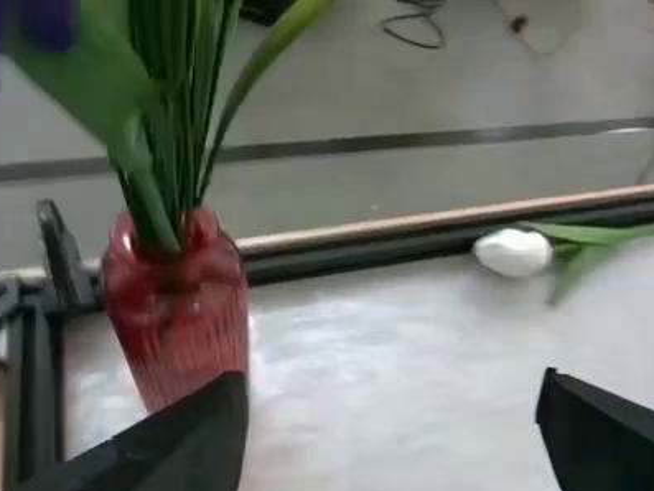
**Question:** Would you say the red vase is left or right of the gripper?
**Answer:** Left

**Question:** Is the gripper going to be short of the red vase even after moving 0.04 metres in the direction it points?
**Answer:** Yep

